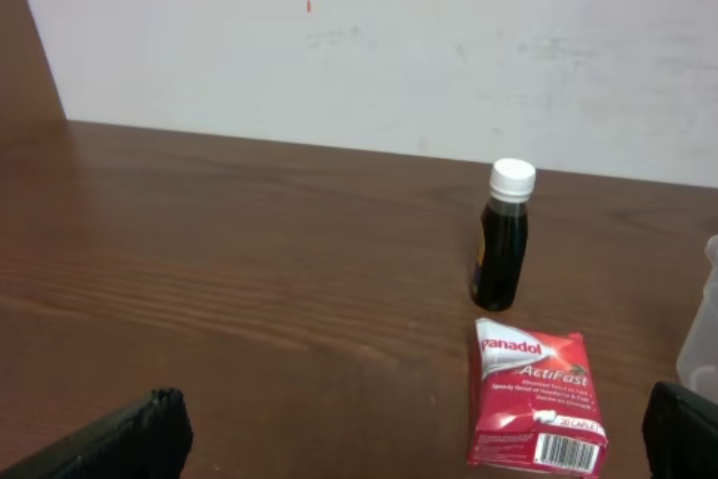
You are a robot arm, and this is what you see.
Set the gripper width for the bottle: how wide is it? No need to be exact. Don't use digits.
Three centimetres
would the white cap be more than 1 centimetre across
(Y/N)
Y
